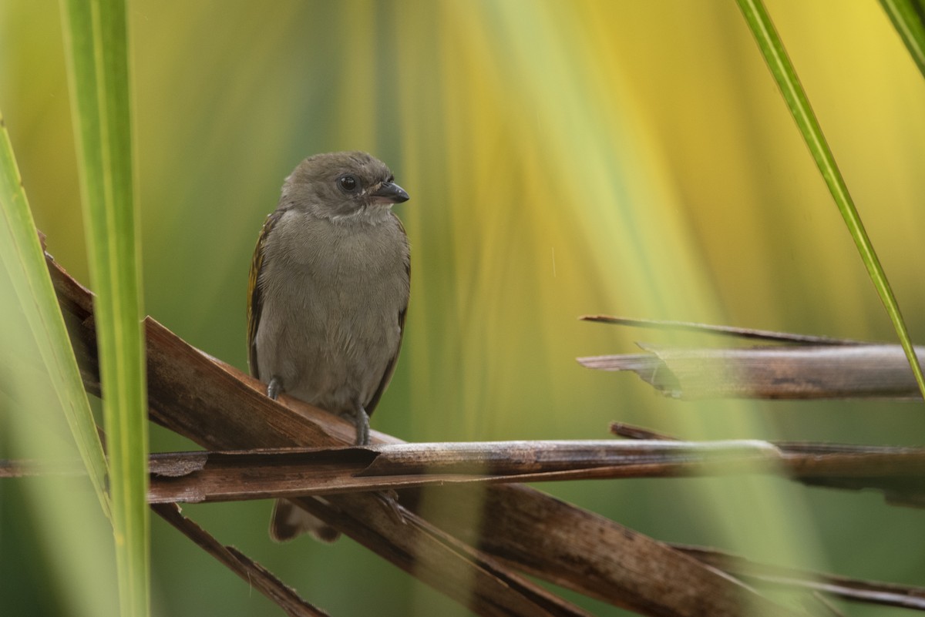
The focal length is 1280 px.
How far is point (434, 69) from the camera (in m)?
0.35
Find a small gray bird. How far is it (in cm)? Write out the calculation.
Pixel: (330, 296)
Edges: (300, 532), (344, 152)
Span in the image = √((344 − 300)² + (532 − 152)²) = 383 px
True span ≈ 11.3 cm
Distance from the camera = focal length × true span ÷ span in the image = 1280 × 11.3 ÷ 383 = 37.8 cm
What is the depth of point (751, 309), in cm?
36.8
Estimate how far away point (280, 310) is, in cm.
37.4
